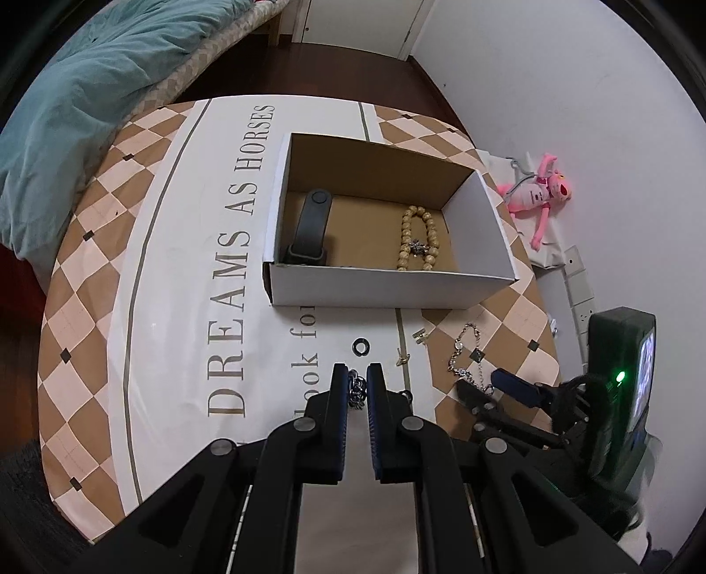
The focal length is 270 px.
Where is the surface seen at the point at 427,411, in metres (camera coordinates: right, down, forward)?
(0.058, 0.089, 0.198)

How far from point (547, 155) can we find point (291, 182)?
86.0cm

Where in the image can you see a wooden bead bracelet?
(417, 239)

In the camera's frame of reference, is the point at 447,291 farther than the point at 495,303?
No

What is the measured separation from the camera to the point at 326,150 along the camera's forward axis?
0.645 ft

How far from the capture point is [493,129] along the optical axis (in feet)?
2.926

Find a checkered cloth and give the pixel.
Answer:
[88,265]

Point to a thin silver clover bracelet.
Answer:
[467, 352]

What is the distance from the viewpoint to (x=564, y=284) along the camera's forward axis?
659mm

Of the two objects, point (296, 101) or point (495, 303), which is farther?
point (296, 101)

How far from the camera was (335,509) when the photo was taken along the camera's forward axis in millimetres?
154

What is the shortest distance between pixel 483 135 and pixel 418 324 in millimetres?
1192

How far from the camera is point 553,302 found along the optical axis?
0.704 meters

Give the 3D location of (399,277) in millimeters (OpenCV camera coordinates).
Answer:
(27, -14, 162)

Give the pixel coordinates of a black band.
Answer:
(312, 226)

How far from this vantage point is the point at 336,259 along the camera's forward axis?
0.224 m

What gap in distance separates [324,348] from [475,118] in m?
1.352

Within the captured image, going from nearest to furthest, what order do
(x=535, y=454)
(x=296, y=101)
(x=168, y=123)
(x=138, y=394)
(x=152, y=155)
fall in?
(x=535, y=454)
(x=138, y=394)
(x=152, y=155)
(x=168, y=123)
(x=296, y=101)

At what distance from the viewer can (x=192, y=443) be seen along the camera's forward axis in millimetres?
146

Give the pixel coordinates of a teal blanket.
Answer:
(88, 88)

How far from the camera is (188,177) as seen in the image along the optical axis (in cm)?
21.7

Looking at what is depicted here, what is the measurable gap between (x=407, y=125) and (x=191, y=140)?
0.296 m

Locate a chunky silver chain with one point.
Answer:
(356,389)
